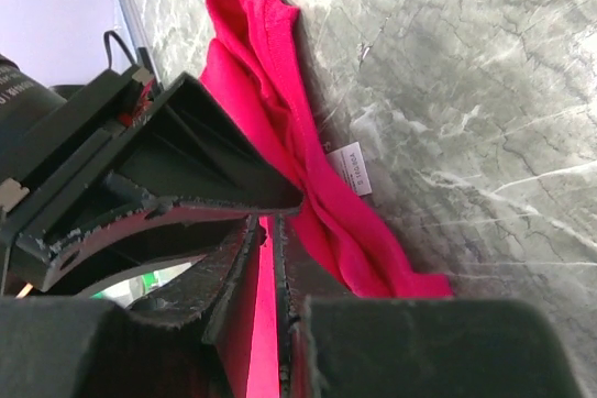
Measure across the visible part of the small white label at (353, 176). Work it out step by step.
Physical size: about 2.5 cm
Edge pixels: (342, 147), (361, 195)
Size in pixels = sqrt((361 - 342)^2 + (195 - 147)^2) = 52 px
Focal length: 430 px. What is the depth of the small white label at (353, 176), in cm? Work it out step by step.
Distance from the camera = focal length * physical size / size in pixels = 430 * 2.5 / 52 = 20.7 cm
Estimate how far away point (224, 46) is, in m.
0.260
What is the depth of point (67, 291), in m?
0.168
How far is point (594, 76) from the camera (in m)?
0.105
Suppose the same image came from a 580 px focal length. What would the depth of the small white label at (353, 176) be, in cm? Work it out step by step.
Distance from the camera = focal length * physical size / size in pixels = 580 * 2.5 / 52 = 27.9 cm
